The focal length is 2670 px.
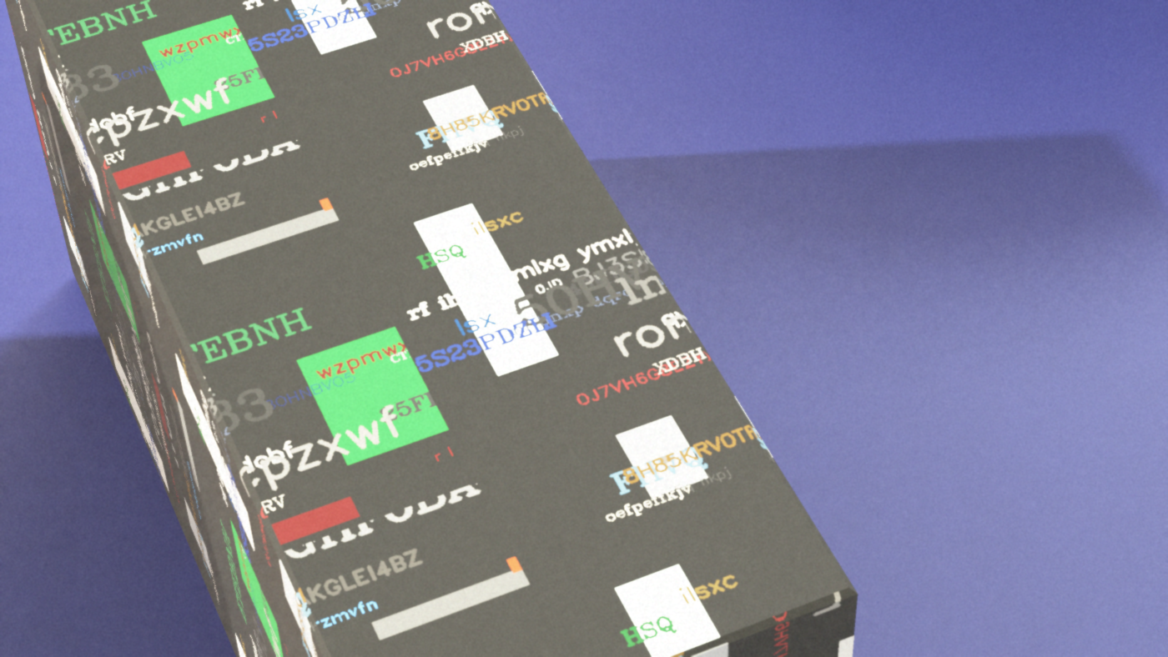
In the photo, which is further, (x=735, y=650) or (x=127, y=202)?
(x=127, y=202)

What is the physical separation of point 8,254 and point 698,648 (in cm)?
20.7

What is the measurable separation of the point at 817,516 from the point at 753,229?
2.54 inches

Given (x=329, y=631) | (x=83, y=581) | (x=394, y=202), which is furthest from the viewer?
(x=83, y=581)

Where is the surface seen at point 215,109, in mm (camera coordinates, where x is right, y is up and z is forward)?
(-52, 31, 373)

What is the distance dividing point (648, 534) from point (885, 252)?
6.31 inches

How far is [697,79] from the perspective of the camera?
50.2 centimetres

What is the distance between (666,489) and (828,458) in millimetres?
118

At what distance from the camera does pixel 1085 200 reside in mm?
479

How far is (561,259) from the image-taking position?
35.3 centimetres

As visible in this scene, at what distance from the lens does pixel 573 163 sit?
14.36 inches

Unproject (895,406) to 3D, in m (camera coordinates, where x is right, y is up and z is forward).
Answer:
(0.052, -0.013, 0.449)

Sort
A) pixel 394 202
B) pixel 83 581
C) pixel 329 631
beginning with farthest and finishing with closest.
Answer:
pixel 83 581
pixel 394 202
pixel 329 631

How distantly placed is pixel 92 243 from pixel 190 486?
0.047m

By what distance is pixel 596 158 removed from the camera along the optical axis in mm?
489

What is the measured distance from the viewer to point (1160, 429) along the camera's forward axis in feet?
1.458

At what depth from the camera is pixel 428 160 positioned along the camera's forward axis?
0.366 metres

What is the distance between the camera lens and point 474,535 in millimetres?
324

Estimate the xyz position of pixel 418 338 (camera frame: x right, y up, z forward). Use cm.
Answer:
(-2.1, -0.1, 34.5)

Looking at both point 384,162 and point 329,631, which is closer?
point 329,631

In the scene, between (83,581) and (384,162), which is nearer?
(384,162)

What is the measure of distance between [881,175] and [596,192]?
0.134 m

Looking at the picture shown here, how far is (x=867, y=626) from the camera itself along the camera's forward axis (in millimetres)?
420
